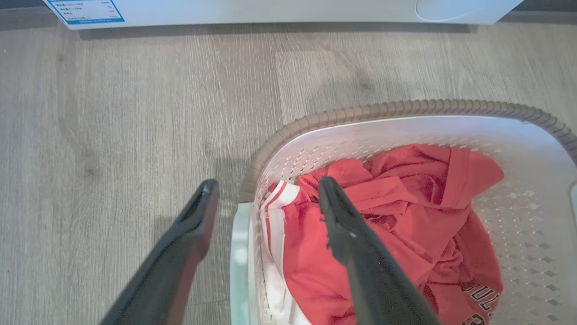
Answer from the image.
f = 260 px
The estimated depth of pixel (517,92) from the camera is 416 mm.
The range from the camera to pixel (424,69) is 391 mm.
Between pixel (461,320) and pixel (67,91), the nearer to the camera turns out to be pixel (461,320).
